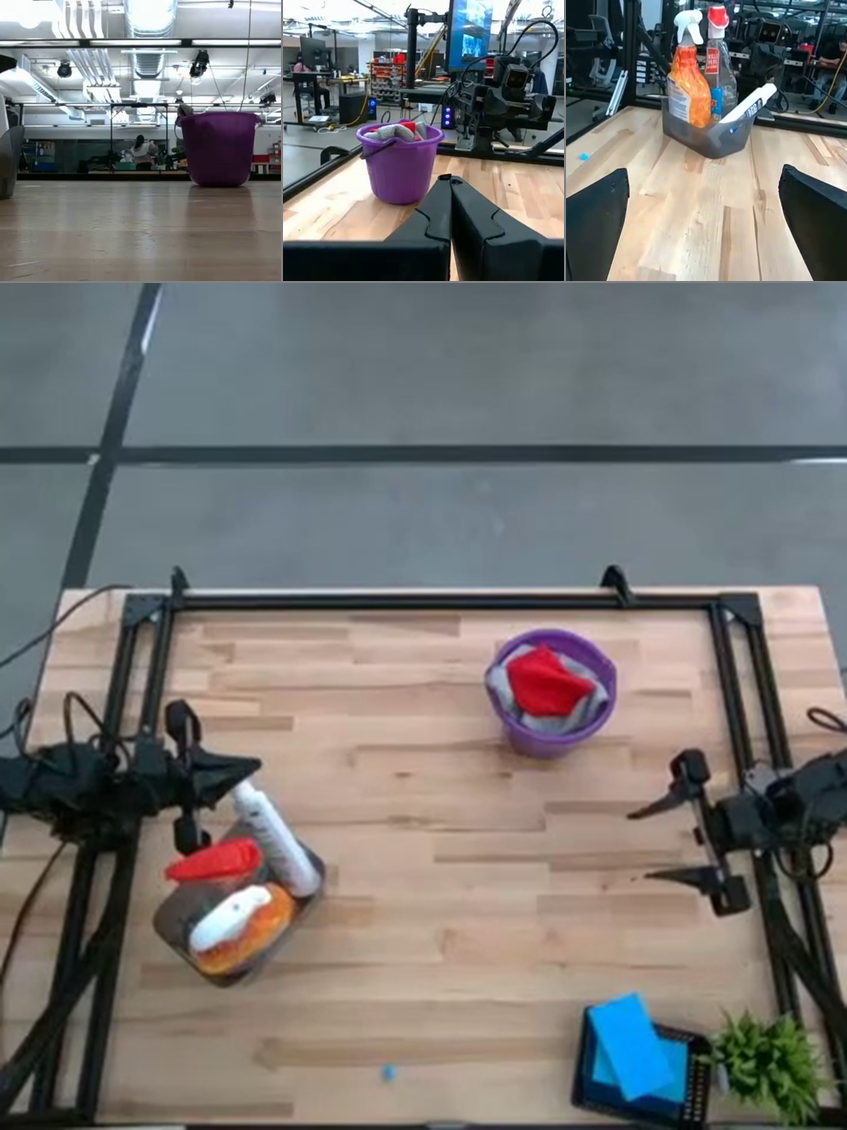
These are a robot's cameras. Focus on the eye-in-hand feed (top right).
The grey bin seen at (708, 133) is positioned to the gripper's right.
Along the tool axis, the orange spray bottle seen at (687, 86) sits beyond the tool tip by 15.9in.
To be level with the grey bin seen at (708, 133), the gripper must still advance 15.3in.
